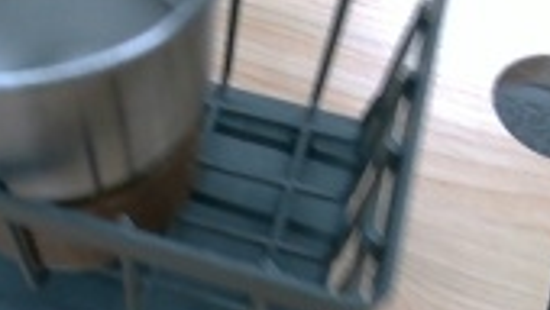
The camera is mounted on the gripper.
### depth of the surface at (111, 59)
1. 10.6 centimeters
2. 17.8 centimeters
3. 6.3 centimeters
1

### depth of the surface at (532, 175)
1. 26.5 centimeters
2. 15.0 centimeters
1

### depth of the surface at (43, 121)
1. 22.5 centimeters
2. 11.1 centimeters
2

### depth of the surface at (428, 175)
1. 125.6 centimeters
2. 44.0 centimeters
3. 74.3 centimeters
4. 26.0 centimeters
4

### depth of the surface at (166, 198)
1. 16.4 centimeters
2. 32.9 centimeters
1

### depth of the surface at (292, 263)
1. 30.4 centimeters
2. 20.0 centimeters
2

